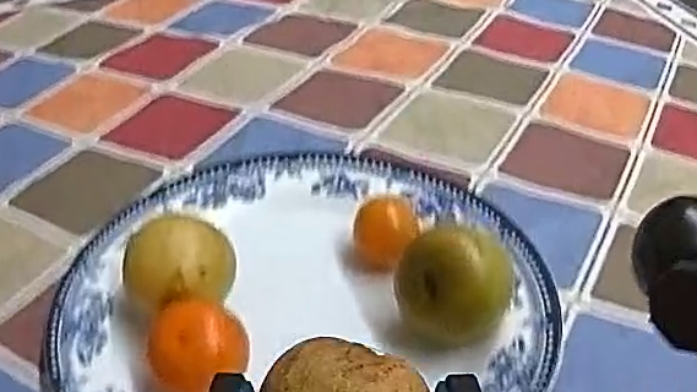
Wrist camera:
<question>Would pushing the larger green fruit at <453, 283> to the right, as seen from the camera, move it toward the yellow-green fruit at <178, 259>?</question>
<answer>no</answer>
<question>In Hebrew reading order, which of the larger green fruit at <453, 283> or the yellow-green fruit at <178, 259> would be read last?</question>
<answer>the yellow-green fruit</answer>
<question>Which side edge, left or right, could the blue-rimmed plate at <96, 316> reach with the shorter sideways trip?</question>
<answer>left</answer>
